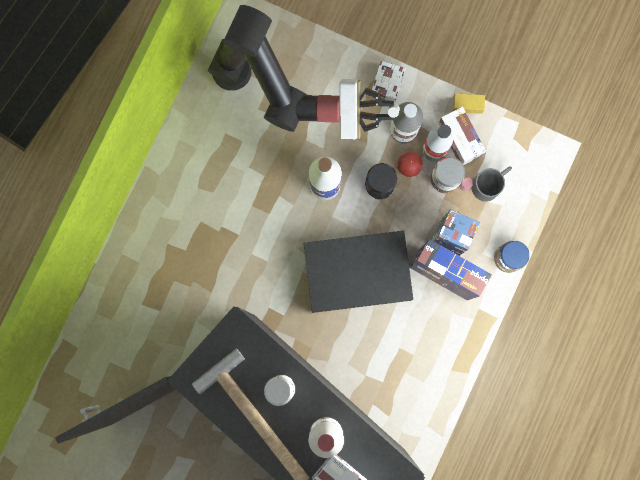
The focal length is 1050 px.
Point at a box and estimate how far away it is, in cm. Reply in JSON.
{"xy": [463, 136], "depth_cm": 256.3}
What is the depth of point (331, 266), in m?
2.54
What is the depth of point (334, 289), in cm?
253.9
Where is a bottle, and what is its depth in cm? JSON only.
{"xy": [326, 437], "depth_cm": 185.6}
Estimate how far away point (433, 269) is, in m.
2.39
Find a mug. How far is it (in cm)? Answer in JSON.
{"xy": [489, 184], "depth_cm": 262.2}
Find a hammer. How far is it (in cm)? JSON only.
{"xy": [248, 410], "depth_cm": 203.3}
